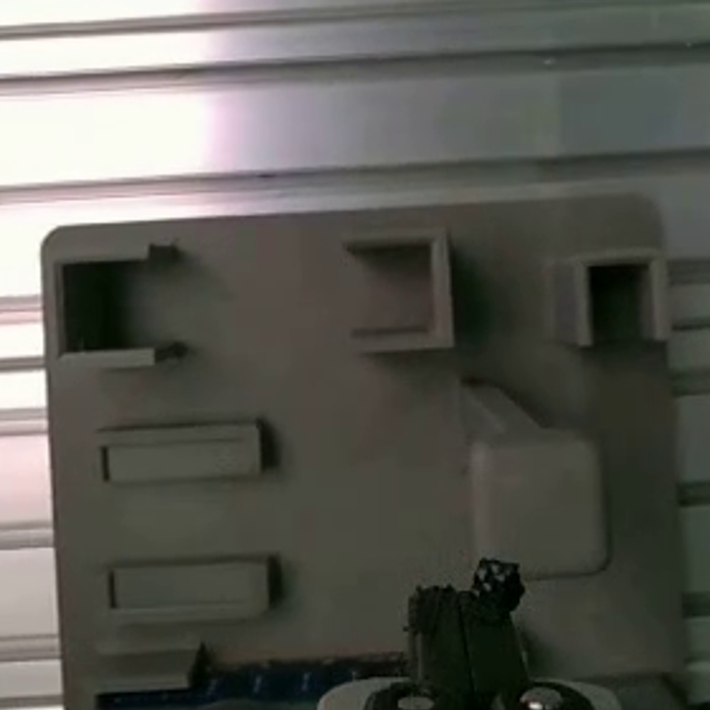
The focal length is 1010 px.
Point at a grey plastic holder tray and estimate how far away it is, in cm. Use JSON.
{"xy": [348, 455], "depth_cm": 35.0}
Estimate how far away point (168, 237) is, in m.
0.354
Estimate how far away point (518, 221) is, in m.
0.356
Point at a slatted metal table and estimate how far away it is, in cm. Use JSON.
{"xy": [348, 1], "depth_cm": 36.2}
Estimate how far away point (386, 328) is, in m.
0.347
